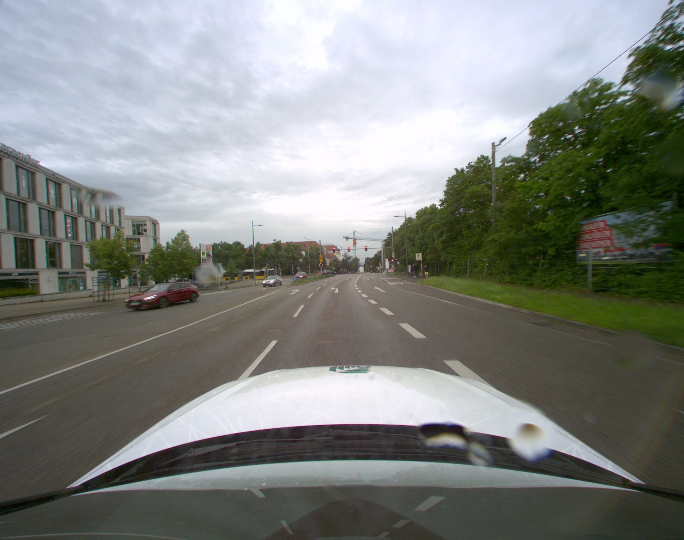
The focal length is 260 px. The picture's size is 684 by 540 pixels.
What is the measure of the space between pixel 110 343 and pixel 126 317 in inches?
268

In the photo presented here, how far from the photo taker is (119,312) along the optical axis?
13.8 meters

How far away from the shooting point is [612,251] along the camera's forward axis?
11.5m

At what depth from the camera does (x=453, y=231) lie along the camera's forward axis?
2969cm

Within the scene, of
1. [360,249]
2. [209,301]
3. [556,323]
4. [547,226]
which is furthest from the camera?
[360,249]

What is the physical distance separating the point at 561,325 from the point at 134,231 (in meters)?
78.0

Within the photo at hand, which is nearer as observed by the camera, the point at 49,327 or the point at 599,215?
the point at 49,327

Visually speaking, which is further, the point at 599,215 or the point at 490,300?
the point at 599,215

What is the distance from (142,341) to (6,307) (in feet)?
65.7

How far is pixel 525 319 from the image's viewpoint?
728cm

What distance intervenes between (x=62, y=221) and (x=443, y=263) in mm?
51279

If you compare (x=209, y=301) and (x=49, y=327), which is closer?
(x=49, y=327)

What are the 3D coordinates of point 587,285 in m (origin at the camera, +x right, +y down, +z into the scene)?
(11.41, 0.82, 12.16)

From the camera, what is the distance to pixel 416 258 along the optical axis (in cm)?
3529

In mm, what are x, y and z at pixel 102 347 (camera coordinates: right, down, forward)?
(-5513, 1754, 5771)

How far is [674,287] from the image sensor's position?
8.05 m

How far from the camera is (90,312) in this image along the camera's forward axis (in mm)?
14450

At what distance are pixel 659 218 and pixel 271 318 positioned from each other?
13.7 m

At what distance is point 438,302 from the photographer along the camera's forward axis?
37.0 feet

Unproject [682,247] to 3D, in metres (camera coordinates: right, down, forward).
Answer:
(10.95, -0.67, 8.34)

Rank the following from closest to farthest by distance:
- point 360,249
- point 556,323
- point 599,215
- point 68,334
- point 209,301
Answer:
point 556,323
point 68,334
point 599,215
point 209,301
point 360,249

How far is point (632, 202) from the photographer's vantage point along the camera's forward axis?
9.16 m

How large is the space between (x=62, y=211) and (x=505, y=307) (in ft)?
168
